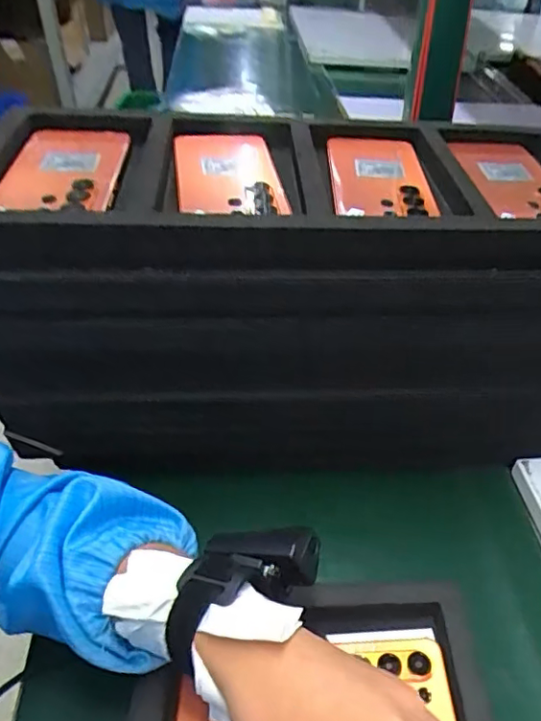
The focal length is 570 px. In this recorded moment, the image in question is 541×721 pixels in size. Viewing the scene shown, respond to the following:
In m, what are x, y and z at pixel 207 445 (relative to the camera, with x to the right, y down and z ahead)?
(-0.052, 0.074, 0.490)

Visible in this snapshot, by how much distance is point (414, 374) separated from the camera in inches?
17.38

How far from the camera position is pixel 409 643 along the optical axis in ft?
1.157

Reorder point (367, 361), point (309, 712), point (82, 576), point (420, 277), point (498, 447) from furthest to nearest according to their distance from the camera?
1. point (498, 447)
2. point (367, 361)
3. point (420, 277)
4. point (82, 576)
5. point (309, 712)

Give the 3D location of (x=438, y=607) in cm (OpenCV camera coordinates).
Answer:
(11.7, 17.2, 36.6)

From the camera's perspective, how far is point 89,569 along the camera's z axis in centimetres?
32.2

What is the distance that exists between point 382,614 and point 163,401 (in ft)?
0.757

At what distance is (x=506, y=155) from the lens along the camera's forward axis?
0.544 meters

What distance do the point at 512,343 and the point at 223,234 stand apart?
226mm

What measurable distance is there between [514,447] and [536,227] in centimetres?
19.7

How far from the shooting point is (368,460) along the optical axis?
0.506 metres

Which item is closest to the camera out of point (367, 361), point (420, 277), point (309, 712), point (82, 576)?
point (309, 712)

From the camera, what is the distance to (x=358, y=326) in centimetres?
42.5

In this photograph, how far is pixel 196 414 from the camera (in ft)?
1.530

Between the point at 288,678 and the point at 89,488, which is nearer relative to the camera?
the point at 288,678

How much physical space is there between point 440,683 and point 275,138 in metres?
0.453

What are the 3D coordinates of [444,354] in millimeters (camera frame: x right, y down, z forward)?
(135, -4, 432)

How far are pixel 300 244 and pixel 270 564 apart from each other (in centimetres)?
20.5

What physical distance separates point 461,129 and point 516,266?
21.8 cm

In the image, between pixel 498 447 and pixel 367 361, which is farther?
pixel 498 447

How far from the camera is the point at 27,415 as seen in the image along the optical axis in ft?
1.508

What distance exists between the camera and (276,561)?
328 mm

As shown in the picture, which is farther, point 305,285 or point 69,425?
point 69,425
